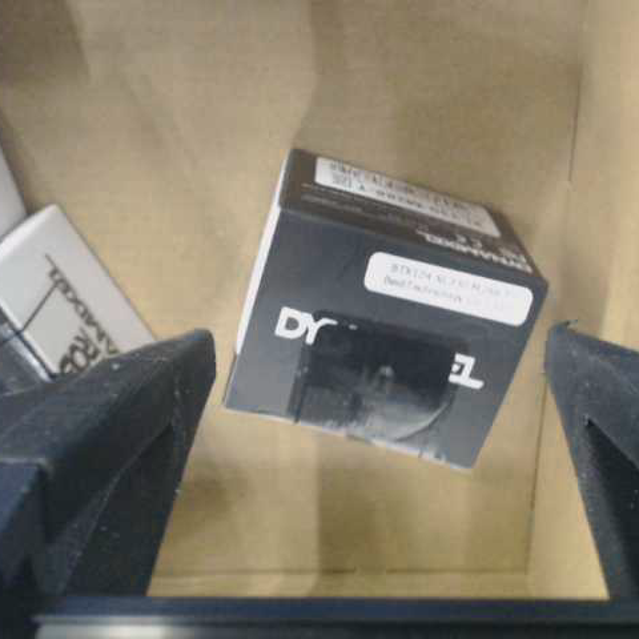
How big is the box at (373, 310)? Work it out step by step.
Physical size: about 5.9 cm
Edges: (252, 275), (522, 354)
Size in the image = sqrt((522 - 252)^2 + (354 - 275)^2) = 281 px
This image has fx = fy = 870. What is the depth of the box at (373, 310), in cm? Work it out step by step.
Distance = focal length * physical size / size in the image = 870 * 5.9 / 281 = 18.3 cm
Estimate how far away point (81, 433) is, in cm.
9.9
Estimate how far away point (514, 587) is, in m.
0.268
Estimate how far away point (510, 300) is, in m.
0.179
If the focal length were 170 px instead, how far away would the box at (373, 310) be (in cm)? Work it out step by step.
Distance = focal length * physical size / size in the image = 170 * 5.9 / 281 = 3.6 cm
